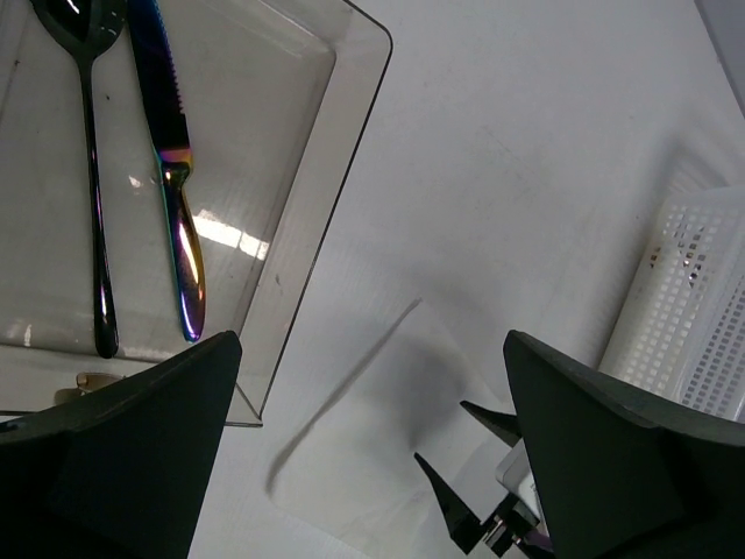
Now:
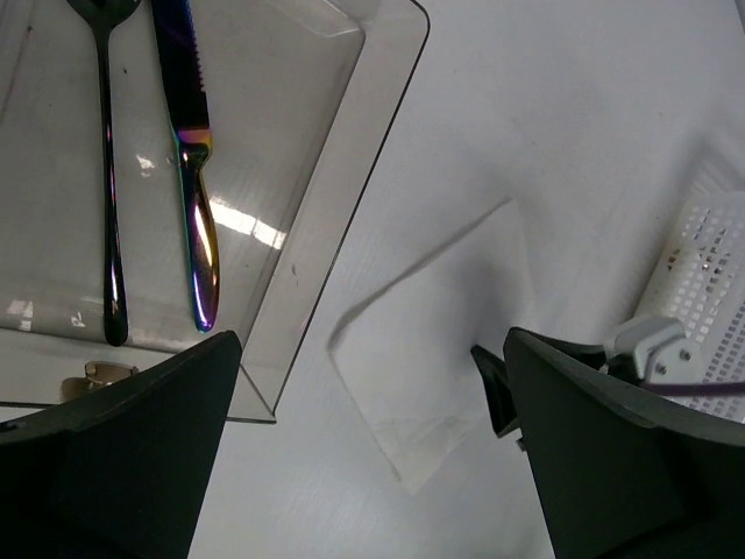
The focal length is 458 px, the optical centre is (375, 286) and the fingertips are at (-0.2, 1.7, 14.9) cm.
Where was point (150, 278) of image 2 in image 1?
[138, 292]
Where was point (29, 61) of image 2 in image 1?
[17, 92]
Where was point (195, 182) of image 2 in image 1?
[177, 199]
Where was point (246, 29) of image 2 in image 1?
[221, 54]
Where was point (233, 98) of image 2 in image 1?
[211, 118]
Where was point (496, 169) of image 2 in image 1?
[471, 174]
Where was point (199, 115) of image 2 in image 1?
[180, 136]
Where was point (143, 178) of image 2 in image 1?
[128, 197]
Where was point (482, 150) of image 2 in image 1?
[455, 158]
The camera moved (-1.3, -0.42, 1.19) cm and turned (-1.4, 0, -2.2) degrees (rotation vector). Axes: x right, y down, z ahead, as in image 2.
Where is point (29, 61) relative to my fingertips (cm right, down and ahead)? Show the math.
Same point in image 1: (17, 92)
Lens distortion: small
Corrected for the turn = (17, 92) rotated by (1.4, 0, 2.2) degrees = (21, 65)
Shift in x = 21 - 29 = -8 px, too small to triangulate
Depth ≈ 19.5 cm
Right of the camera ≈ -14.9 cm
Down from the camera ≈ -9.7 cm
From the fingertips = (right, down, depth) - fingertips = (-14.9, -9.7, 19.5) - (-0.2, 1.7, 14.9) = (-14.7, -11.4, 4.6) cm
If I closed now, would that point be between the fingertips? no
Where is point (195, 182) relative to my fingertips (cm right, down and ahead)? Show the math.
Same point in image 1: (177, 199)
Lens distortion: small
Corrected for the turn = (177, 199) rotated by (1.4, 0, 2.2) degrees = (180, 180)
Shift in x = 180 - 195 = -15 px
Pixels from centre = 180 - 375 = -195 px
Depth = (focal length · move right - pixels from centre · move ahead) / shift = (458 · (-1.3) - (-195) · 1.19) / (-15) = (-595.4 - (-232.05)) / (-15) = -363.35 / (-15) = 24.2 cm
Right of the camera = (x - centre x) · depth / focal length = (195 - 375) · 24.2 / 458 = -9.5 cm
Down from the camera = (y - centre y) · depth / focal length = (182 - 286) · 24.2 / 458 = -5.5 cm
From the fingertips = (right, down, depth) - fingertips = (-9.5, -5.5, 24.2) - (-0.2, 1.7, 14.9) = (-9.3, -7.2, 9.3) cm
If I closed now, would that point be between the fingertips? no
